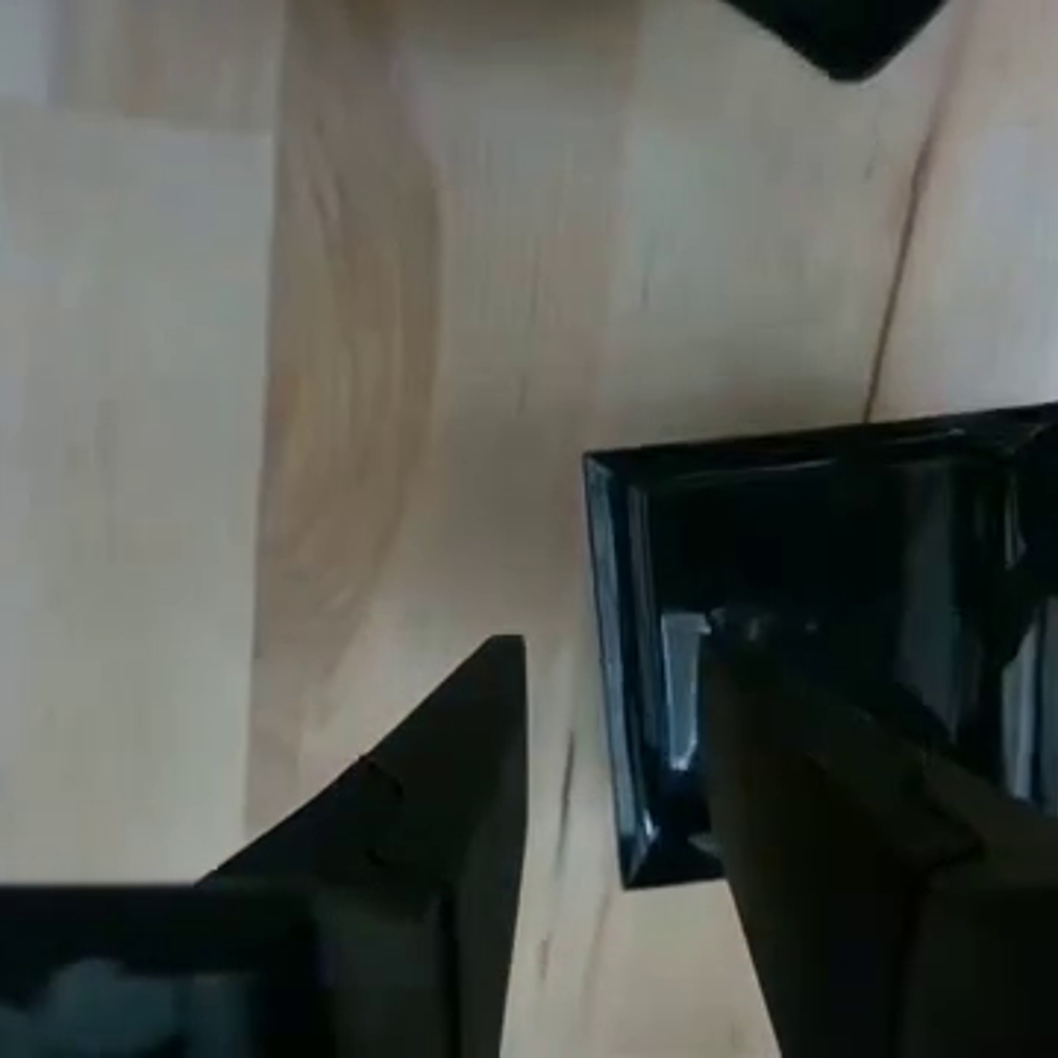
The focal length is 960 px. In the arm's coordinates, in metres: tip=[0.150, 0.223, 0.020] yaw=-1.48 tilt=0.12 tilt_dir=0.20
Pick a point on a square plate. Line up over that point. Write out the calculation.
Square plate: pixel (856, 636)
Spot straight below the gripper: (618, 610)
Error right in the picture ≈ 0.034 m
Error up in the picture ≈ -0.003 m
Picture right, in the arm's axes = (cos(yaw), sin(yaw)) = (cos(-1.48), sin(-1.48)) = (0.091, -0.996)
Picture up, in the arm's axes = (-sin(yaw), cos(yaw)) = (0.996, 0.091)
Move = error right × picture right + error up × picture up = 0.034 × (0.091, -0.996) + (-0.003) × (0.996, 0.091) = (0.000, -0.034) m
New position = tip + move = (0.150, 0.223) + (0.000, -0.034) = (0.150, 0.189) m
Length of the move = √(0.000² + (-0.034)²) = 0.034 m
Already lined up (within 0.02 m)? 0.034 ≥ 0.02, so no
